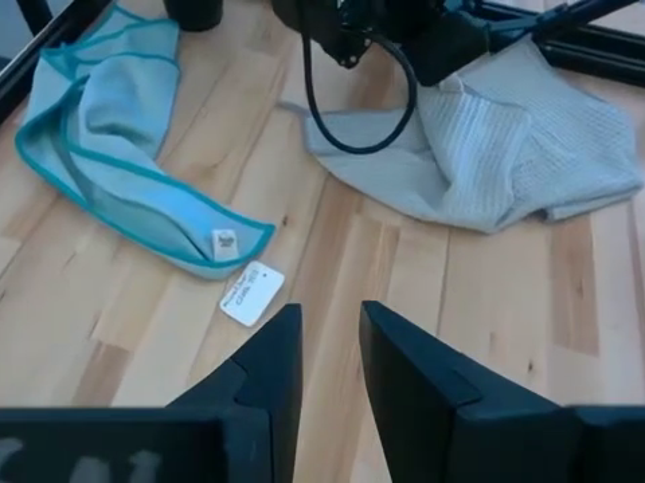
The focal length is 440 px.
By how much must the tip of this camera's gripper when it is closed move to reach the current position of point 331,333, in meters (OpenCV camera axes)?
(0.005, 0.052, 0.235)

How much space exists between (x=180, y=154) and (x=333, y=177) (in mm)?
150

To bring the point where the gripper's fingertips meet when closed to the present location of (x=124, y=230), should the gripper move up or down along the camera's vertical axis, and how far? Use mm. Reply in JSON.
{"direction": "up", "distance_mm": 30}

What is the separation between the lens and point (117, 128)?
390 millimetres

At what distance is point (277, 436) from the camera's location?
60 mm

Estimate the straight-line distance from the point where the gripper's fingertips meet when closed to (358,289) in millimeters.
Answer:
260

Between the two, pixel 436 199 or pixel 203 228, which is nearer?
pixel 203 228

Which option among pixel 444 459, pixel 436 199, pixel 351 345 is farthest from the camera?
pixel 436 199

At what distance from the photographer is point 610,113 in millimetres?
523

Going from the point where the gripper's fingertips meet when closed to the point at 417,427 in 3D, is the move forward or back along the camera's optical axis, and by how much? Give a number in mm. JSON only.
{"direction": "back", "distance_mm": 39}

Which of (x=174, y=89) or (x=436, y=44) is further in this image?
(x=174, y=89)

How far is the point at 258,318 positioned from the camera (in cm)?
34.2

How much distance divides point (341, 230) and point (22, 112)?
342 millimetres

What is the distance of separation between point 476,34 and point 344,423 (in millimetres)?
315

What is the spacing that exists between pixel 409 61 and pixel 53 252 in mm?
340

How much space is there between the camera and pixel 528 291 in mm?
388

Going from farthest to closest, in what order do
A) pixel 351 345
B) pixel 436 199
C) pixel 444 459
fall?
1. pixel 436 199
2. pixel 351 345
3. pixel 444 459

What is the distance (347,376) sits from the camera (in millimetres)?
329

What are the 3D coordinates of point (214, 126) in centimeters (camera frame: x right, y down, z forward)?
(-11.1, -11.8, 43.9)

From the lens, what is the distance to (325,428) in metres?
0.307

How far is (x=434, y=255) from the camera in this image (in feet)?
1.296

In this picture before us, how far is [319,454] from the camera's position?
0.299 metres

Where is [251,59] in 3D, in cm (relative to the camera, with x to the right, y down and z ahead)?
(-8.2, -21.1, 50.1)

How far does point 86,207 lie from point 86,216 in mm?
17

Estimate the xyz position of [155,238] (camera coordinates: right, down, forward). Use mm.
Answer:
(-138, -3, 348)

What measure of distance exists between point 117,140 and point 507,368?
381 mm

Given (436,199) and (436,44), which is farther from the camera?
(436,199)
